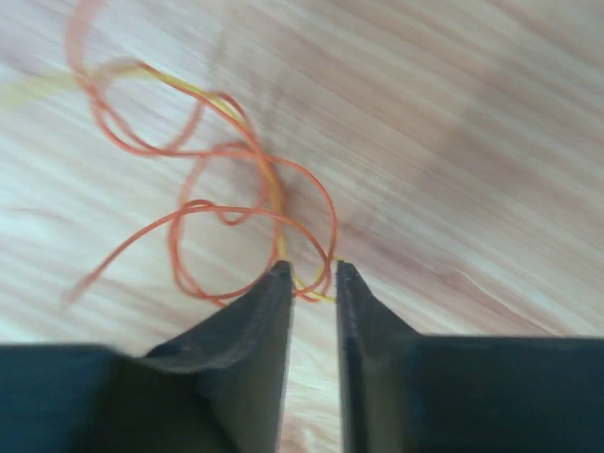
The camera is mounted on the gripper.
Weighing the surface at (x=415, y=42) against the surface at (x=525, y=284) for camera distance, the nearer is the surface at (x=415, y=42).
The z-distance from the camera to the surface at (x=497, y=309) is 18.9 centimetres.
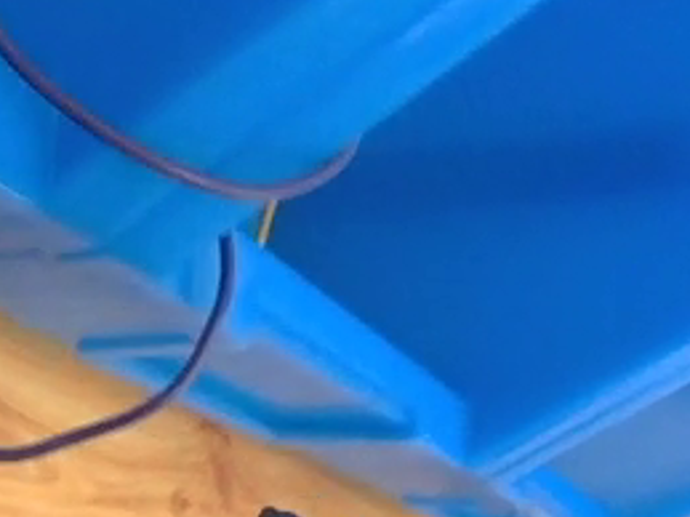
Weighing the surface at (x=155, y=131) against the surface at (x=536, y=347) for camera distance, the nearer is the surface at (x=155, y=131).
The z-distance from the camera to the surface at (x=275, y=286) is 17.5 centimetres.
